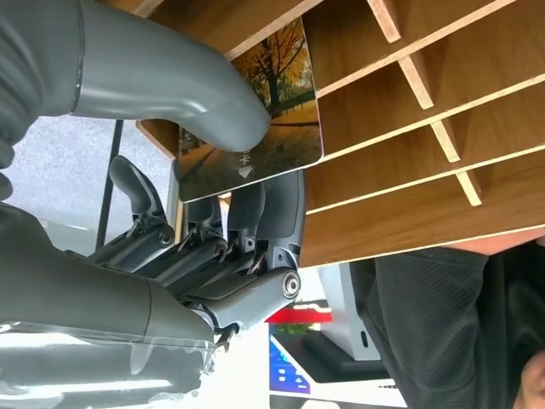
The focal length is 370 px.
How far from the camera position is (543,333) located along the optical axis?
1.903 ft

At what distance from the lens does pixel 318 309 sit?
4.019 feet

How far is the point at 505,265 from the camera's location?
0.605 metres

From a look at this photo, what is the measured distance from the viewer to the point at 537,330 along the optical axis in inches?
22.86

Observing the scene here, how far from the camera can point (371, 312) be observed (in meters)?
0.642

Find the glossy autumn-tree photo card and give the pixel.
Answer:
(291, 135)
